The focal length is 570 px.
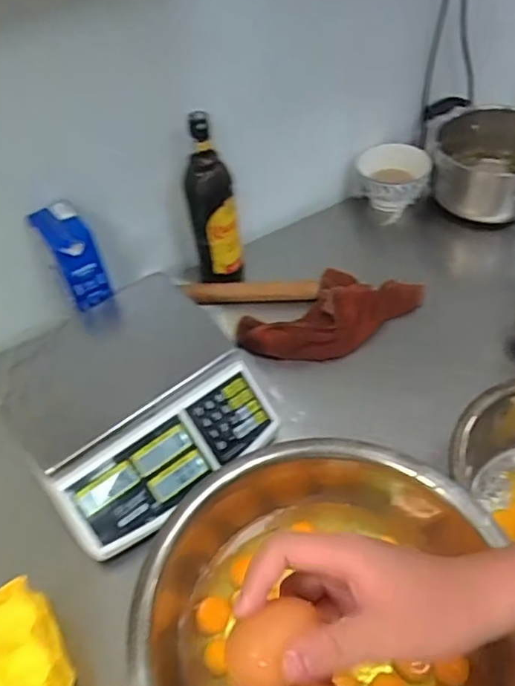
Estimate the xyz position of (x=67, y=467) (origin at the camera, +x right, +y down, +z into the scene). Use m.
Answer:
(-0.216, 0.142, 0.643)

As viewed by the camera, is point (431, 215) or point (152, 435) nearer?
point (152, 435)

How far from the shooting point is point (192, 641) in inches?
23.27

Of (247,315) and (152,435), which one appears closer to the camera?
(152,435)

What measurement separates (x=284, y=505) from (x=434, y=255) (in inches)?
25.17

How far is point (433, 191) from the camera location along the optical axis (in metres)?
1.125

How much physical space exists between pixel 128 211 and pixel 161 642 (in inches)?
26.47

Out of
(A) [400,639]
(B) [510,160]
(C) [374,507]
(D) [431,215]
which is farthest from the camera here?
(B) [510,160]

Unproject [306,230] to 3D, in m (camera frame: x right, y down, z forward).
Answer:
(0.096, -0.220, 1.140)

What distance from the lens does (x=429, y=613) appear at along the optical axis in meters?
0.300

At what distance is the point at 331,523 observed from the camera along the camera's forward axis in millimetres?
655

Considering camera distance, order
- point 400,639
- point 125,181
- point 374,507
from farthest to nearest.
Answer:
point 125,181 → point 374,507 → point 400,639

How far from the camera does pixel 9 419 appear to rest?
2.297 feet

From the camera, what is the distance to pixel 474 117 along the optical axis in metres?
1.168

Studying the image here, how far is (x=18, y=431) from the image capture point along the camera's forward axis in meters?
0.696

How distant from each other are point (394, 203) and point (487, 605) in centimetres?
91.2

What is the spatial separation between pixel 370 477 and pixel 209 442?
0.198 meters

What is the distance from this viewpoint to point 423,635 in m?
0.296

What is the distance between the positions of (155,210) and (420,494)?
0.619 metres

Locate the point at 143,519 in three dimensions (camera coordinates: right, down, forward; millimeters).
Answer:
(-134, 208, 666)

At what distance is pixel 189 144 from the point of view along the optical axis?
0.824 meters

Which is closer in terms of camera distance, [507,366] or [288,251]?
[507,366]

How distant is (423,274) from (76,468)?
77.1 cm
